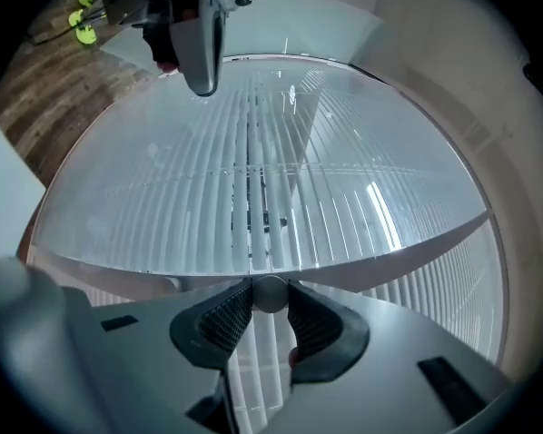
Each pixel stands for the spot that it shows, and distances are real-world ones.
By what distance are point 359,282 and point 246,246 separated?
12.5 centimetres

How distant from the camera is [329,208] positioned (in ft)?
0.572

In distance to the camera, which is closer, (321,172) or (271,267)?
(271,267)

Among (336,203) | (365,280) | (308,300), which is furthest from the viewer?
(336,203)

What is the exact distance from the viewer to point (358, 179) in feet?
0.650

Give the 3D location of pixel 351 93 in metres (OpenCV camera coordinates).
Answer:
(0.303, -0.455, 0.355)

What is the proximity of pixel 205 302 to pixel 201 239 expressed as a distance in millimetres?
100

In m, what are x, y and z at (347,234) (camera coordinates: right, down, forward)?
(0.095, 0.023, 0.159)

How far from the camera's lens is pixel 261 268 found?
137 mm

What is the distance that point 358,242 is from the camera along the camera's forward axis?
15.4cm

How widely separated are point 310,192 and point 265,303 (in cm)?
14.3

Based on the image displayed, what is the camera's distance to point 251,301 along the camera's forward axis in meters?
0.107

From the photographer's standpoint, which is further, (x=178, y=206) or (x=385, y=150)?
(x=385, y=150)

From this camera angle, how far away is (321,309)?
6.9 cm

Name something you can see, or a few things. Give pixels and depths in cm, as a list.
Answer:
- small round grey knob (269, 293): 10.9 cm

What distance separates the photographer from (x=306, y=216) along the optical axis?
0.168 meters

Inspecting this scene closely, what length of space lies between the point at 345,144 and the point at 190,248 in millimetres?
314

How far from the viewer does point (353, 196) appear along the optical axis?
0.184 metres
